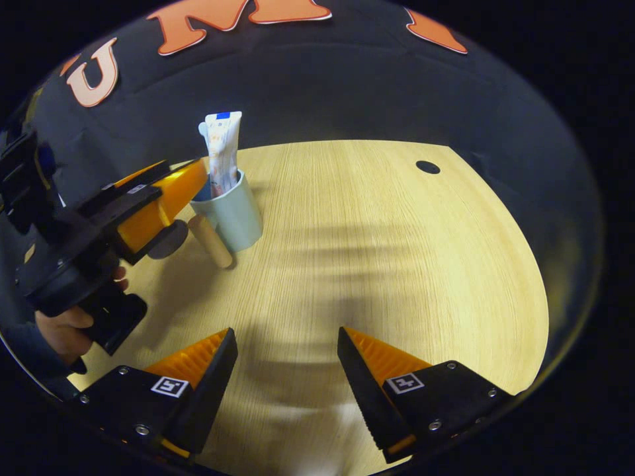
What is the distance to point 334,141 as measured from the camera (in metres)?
0.497

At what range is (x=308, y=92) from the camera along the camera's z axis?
14.26 inches

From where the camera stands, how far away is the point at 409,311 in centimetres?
21.1

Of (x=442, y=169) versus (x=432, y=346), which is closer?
(x=432, y=346)

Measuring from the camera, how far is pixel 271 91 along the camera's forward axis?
355 millimetres

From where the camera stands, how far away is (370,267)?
255 mm

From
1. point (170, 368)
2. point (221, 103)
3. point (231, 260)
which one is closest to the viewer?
point (170, 368)

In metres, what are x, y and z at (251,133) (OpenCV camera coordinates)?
(-0.153, -0.300, 0.454)

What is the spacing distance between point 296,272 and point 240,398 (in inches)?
7.16

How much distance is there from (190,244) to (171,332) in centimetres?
16.5

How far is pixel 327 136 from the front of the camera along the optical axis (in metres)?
0.482

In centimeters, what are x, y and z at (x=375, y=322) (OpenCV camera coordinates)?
(6.6, 10.1, 20.6)

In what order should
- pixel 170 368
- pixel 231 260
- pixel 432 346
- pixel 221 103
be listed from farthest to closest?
pixel 221 103 → pixel 231 260 → pixel 432 346 → pixel 170 368

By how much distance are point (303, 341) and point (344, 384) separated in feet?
0.229

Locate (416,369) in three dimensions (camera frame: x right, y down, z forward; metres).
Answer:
(0.059, 0.079, 0.086)

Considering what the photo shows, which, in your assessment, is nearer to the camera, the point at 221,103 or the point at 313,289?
the point at 313,289

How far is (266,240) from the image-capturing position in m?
0.293

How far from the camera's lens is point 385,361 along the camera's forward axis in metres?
0.098

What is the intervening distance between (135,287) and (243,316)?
20.8 cm

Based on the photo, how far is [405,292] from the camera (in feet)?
0.748

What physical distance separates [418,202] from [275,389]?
1.185 feet

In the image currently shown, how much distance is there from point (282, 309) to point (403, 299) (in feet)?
0.458

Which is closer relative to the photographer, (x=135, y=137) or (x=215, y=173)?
(x=215, y=173)
